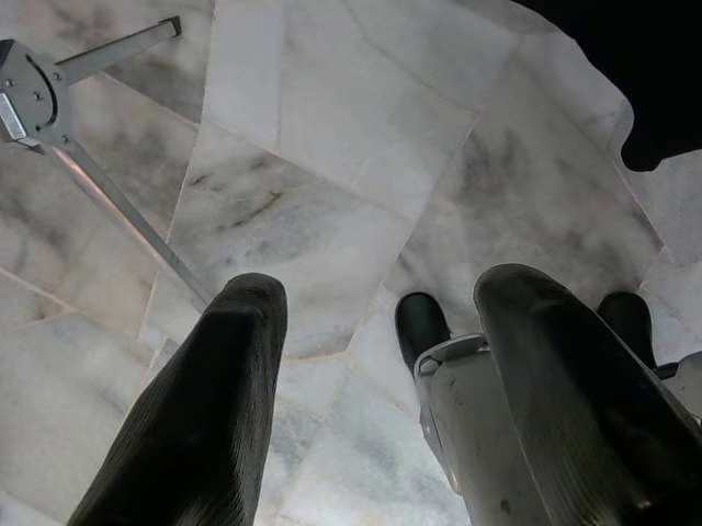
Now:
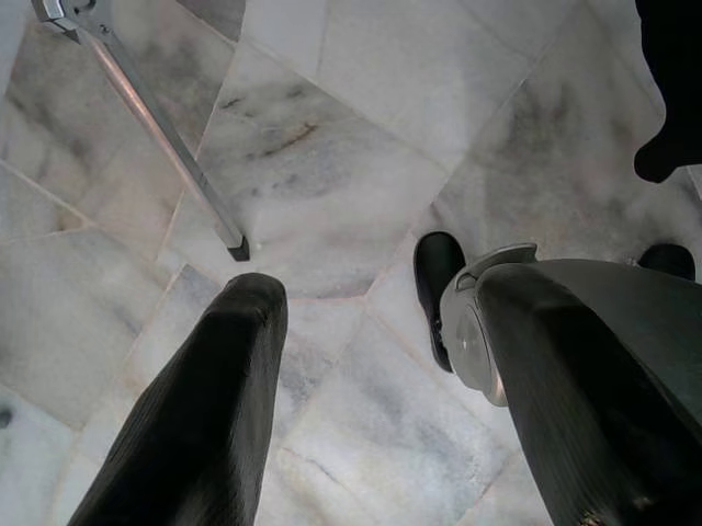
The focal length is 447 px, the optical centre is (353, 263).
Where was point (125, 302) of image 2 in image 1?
[109, 384]
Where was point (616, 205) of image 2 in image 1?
[574, 237]
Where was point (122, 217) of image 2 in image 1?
[101, 299]
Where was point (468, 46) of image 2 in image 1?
[415, 106]
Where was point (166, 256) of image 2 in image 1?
[147, 333]
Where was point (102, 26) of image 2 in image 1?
[64, 137]
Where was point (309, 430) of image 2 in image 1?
[305, 493]
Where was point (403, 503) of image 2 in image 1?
out of view
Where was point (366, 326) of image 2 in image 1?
[350, 380]
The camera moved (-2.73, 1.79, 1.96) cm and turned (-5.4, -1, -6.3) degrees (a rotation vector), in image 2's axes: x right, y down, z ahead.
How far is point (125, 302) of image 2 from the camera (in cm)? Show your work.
Match in image 1: (109, 384)
Lens distortion: small
Corrected for the turn = (109, 384) rotated by (5.4, 1, 6.3) degrees = (114, 313)
Disparity in x = 114 - 125 = -11 px
Pixels from centre = 114 - 353 = -239 px
Depth = (focal length · move right - pixels from centre · move ahead) / disparity = (447 · (-2.73) - (-239) · 1.96) / (-11) = (-1220.31 - (-468.44)) / (-11) = -751.87 / (-11) = 68.4 cm
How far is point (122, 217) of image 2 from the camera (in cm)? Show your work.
Match in image 1: (101, 299)
Lens distortion: small
Corrected for the turn = (101, 299) rotated by (5.4, 1, 6.3) degrees = (111, 230)
Disparity in y = 230 - 217 = 13 px
Pixels from centre = 230 - 263 = -33 px
Depth = (focal length · move down - pixels from centre · move ahead) / disparity = (447 · 1.79 - (-33) · 1.96) / 13 = (800.13 - (-64.68)) / 13 = 864.81 / 13 = 66.5 cm
